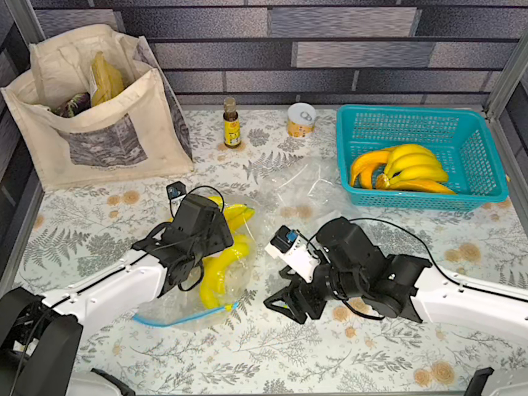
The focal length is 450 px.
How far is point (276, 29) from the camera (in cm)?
109.0
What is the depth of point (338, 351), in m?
0.834
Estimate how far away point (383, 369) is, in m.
0.818
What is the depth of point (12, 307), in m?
0.457
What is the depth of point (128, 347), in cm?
84.2
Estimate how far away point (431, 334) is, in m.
0.857
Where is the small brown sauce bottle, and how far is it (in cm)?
(232, 127), 109.2 cm
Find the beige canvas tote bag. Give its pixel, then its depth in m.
(140, 130), 0.938 m
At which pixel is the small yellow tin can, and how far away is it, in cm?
(300, 119), 114.2 cm
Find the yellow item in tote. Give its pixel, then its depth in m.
(109, 81), 0.959 m
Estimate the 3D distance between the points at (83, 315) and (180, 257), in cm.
19.5
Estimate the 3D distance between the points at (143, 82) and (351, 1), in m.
0.514
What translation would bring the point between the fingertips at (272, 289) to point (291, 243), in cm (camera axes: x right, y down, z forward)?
2.8, -10.1, -8.7
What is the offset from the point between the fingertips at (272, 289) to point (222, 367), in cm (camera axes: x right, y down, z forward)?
-9.1, 14.8, 1.9
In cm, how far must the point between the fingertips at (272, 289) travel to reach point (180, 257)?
21.9
